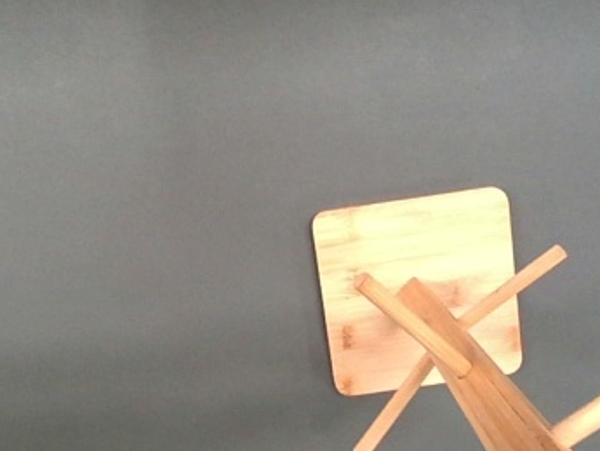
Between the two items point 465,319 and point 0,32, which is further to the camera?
point 0,32

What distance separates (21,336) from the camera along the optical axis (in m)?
0.574

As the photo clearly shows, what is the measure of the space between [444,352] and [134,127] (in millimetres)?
330

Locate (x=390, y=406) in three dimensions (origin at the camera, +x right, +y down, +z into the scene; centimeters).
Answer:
(5.7, 11.5, 42.2)

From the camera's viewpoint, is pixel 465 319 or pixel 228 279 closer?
pixel 465 319

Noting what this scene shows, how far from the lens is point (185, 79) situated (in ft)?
1.809

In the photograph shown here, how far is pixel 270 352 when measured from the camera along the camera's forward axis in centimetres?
57.8

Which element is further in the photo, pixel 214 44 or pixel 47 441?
pixel 47 441

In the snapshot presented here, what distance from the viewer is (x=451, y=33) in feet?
1.804

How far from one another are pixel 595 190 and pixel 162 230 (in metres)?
0.361

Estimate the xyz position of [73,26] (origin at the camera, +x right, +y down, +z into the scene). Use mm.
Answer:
(-183, -160, 546)

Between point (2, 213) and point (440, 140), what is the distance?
37.2cm

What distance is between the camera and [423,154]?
0.560 meters

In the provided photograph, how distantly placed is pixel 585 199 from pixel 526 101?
0.311ft

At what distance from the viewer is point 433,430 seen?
23.13 inches

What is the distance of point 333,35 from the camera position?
54.9cm

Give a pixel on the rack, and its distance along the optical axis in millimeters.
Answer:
[472,366], 347 millimeters

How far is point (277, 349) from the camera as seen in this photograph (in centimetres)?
57.7
